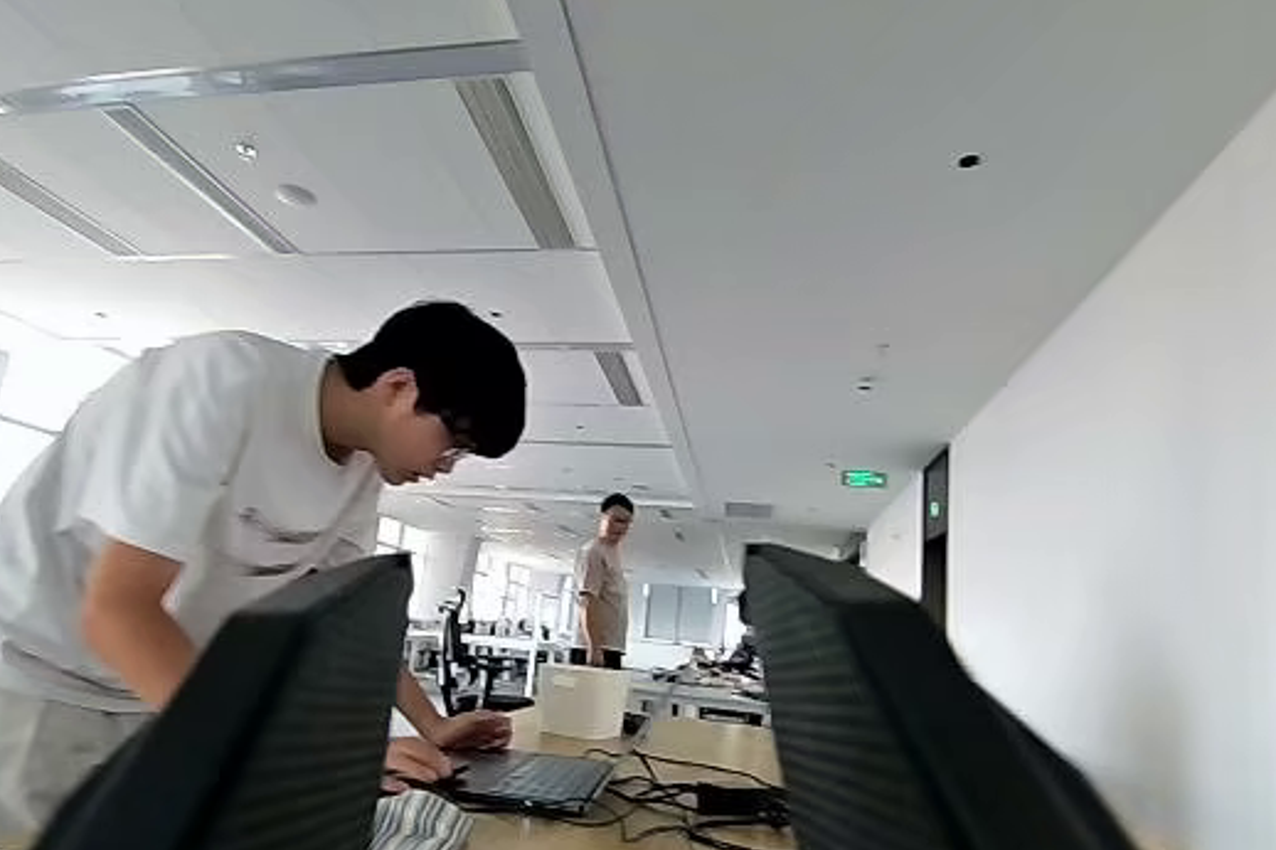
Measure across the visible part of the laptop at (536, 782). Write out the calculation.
Real size ≈ 16.5 cm
Edges: (457, 776), (602, 788)
Apparent size = sqrt((602 - 457)^2 + (788 - 776)^2) = 145 px
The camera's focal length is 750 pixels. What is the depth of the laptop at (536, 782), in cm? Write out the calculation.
Distance = focal length * real size / apparent size = 750 * 16.5 / 145 = 85.3 cm
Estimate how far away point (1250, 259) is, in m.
1.415
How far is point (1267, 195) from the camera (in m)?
1.382
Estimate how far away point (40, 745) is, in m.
0.851
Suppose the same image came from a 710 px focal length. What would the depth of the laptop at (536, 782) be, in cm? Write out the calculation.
Distance = focal length * real size / apparent size = 710 * 16.5 / 145 = 80.8 cm
